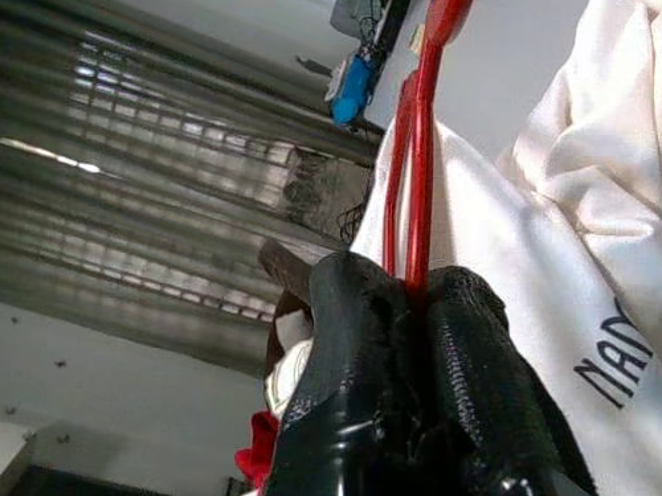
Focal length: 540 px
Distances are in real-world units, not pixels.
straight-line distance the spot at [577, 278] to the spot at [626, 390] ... 3.6 centimetres
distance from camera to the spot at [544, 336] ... 16.9 centimetres
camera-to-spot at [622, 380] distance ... 15.7 centimetres
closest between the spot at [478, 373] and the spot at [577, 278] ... The spot at [478, 373]
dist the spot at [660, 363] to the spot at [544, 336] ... 3.5 centimetres
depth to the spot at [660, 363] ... 16.0 centimetres
